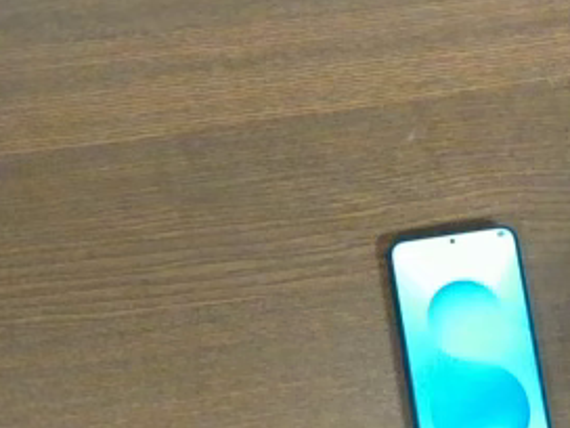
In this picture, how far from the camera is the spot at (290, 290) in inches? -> roughly 15.9 inches
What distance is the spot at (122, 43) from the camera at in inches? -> roughly 17.0 inches
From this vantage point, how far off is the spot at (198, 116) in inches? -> roughly 16.7 inches
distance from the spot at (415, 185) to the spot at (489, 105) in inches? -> roughly 2.7 inches
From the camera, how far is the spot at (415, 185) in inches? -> roughly 16.5 inches
